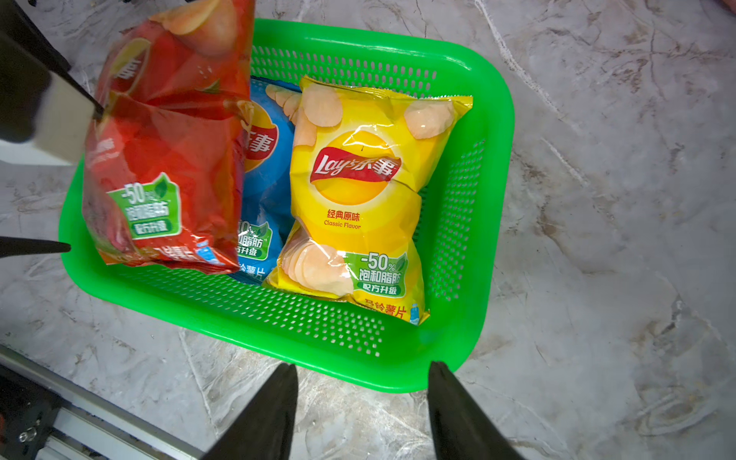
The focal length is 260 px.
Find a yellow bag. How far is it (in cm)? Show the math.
Pixel: (372, 136)
Edge pixels: (343, 299), (387, 90)
Span in the image = √((387 − 343)² + (299 − 90)²) = 214 px
Real span ≈ 18.7 cm
Depth = focal length × real span ÷ span in the image = 260 × 18.7 ÷ 214 = 22.7 cm
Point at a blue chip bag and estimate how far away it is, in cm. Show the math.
Pixel: (266, 221)
Edge pixels: (258, 283), (279, 81)
Span in the image = √((279 − 258)² + (283 − 81)²) = 203 px
Real span ≈ 20.0 cm
Depth = focal length × real span ÷ span in the image = 260 × 20.0 ÷ 203 = 25.6 cm
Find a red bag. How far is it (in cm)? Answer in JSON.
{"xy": [165, 155], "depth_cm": 18.1}
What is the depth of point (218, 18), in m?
0.20
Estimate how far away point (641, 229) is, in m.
0.27
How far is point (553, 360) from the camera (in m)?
0.26
